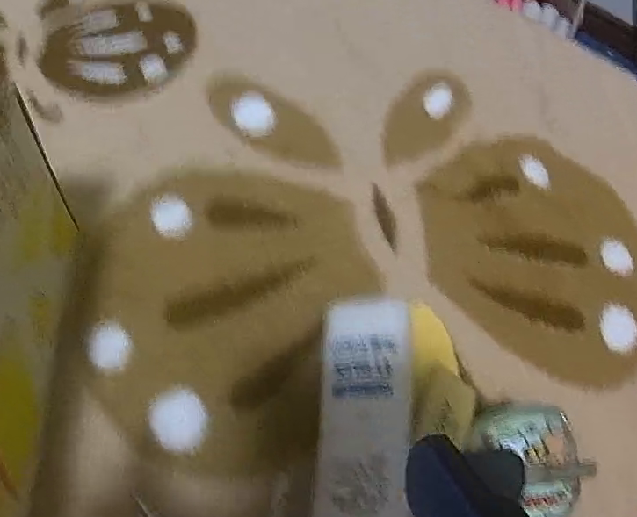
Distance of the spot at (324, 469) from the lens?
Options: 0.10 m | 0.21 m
0.21 m
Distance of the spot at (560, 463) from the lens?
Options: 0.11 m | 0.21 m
0.21 m
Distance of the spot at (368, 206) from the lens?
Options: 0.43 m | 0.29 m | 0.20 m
0.29 m
